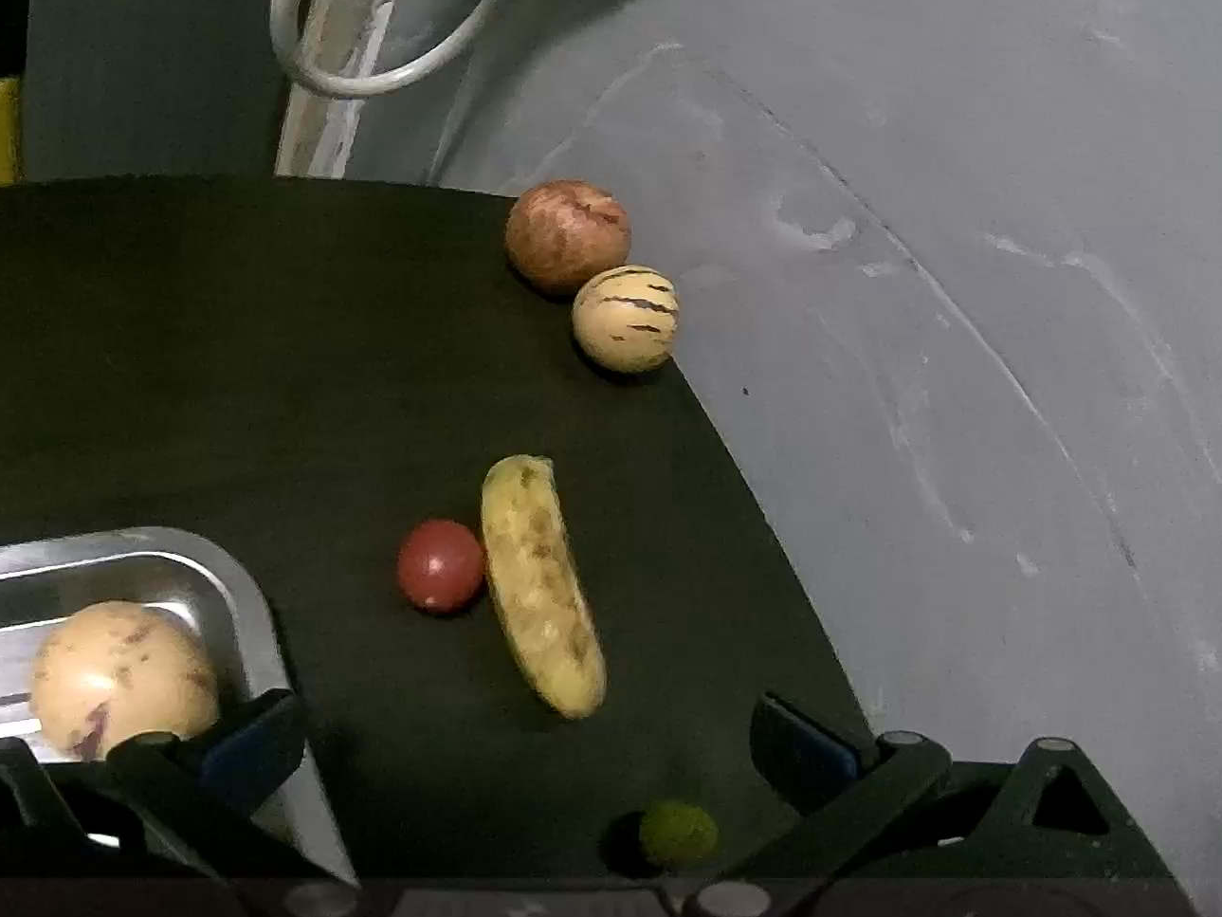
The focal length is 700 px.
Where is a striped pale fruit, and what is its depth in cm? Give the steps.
Position in the image: (626, 318)
Edge pixels: (571, 320), (678, 320)
Size in the image = 678 - 571 = 107 px
True size ≈ 5.1 cm
Depth = focal length * true size / size in the image = 700 * 5.1 / 107 = 33.4 cm
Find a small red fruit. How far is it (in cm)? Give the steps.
Position in the image: (438, 564)
Edge pixels: (441, 519), (441, 615)
Size in the image = 615 - 519 = 96 px
True size ≈ 3.1 cm
Depth = focal length * true size / size in the image = 700 * 3.1 / 96 = 22.6 cm
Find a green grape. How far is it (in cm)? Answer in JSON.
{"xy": [678, 833], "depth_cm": 20.0}
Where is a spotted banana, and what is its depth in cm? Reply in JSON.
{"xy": [540, 591], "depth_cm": 22.2}
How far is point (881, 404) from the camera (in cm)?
27.3
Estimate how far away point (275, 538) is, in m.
0.230
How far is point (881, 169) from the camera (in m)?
0.249
